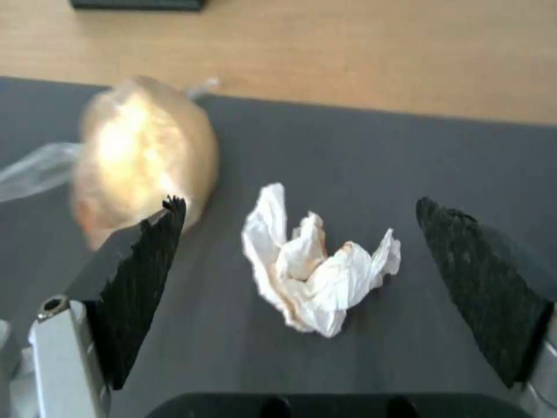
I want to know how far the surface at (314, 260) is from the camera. 0.148 m
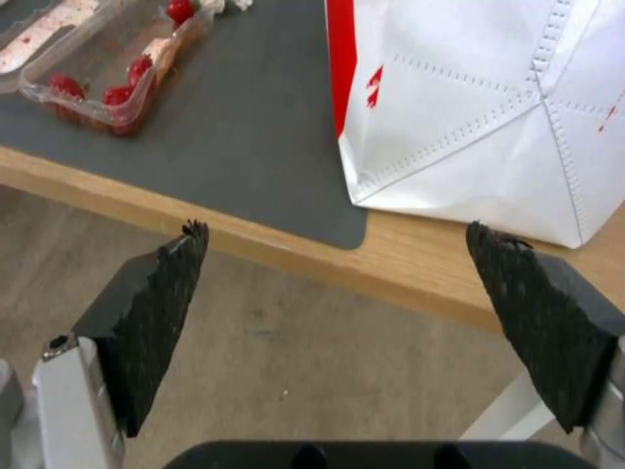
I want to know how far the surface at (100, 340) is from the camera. 0.072 m
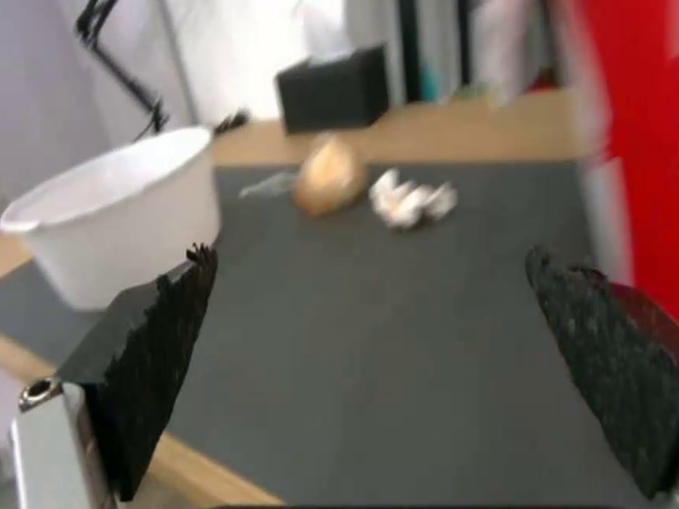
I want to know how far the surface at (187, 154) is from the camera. 0.526 m
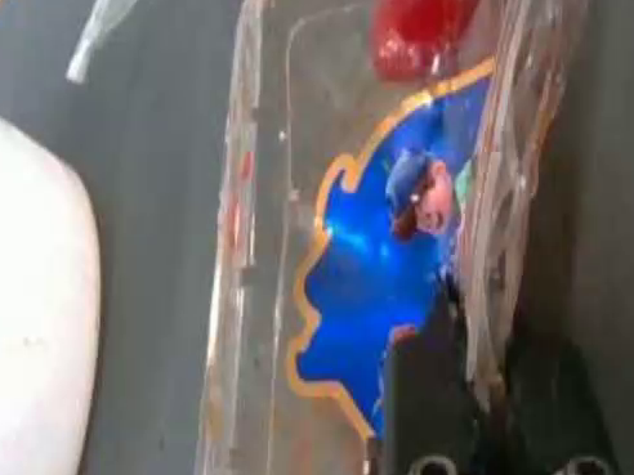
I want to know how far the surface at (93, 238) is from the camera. 0.298 m
